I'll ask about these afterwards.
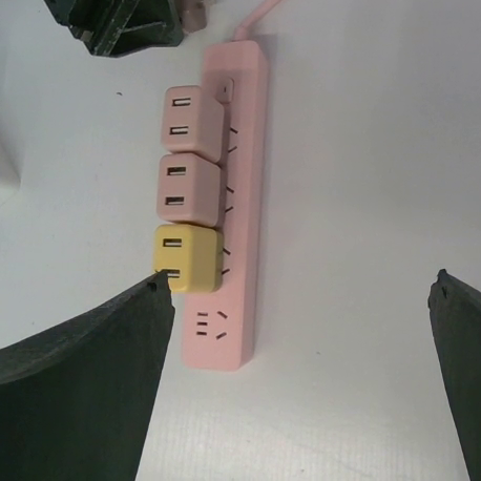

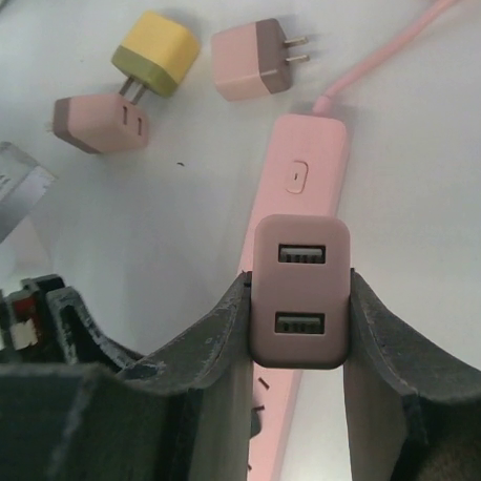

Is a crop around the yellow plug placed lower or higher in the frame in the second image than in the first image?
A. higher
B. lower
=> A. higher
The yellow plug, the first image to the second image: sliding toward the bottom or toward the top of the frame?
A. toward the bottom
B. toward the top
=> B. toward the top
